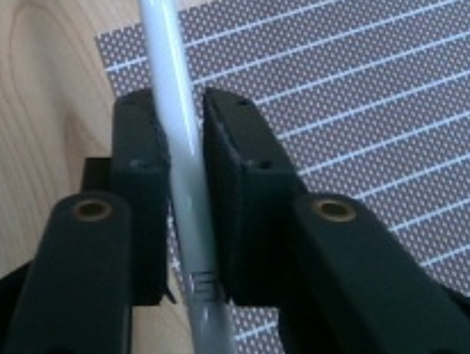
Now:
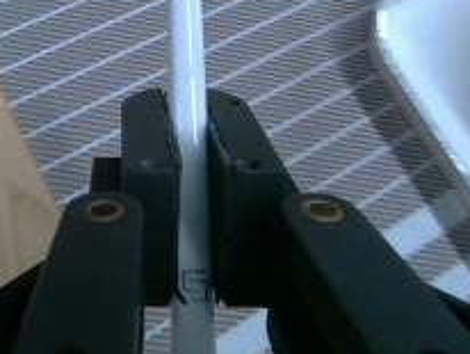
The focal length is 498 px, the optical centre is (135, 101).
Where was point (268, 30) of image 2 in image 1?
[449, 131]
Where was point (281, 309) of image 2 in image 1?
on the gripper
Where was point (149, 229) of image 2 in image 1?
on the gripper
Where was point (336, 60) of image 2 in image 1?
out of view
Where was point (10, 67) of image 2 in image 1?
hidden
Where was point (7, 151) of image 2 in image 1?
hidden
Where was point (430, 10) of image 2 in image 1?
out of view
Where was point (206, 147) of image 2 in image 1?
on the gripper
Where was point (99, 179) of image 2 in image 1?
on the gripper
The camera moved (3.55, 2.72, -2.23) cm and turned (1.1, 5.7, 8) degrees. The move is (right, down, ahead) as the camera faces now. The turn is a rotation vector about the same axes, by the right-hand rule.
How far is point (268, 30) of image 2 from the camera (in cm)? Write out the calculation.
In image 1: (449, 131)
Lens distortion: small
Without the rotation = (449, 131) rotated by (-1.1, -5.7, -8) degrees = (386, 100)
Parallax in x = 386 - 268 = 118 px
Pixels from centre = 386 - 135 = 251 px
Depth = (focal length * move right - pixels from centre * move ahead) / parallax = (498 * 3.55 - 251 * (-2.23)) / 118 = (1767.9 - (-559.73)) / 118 = 2327.63 / 118 = 19.7 cm
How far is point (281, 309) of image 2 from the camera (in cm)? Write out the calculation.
In image 1: it moves with the camera, so can't triangulate
Depth by eye ~ 7.3 cm
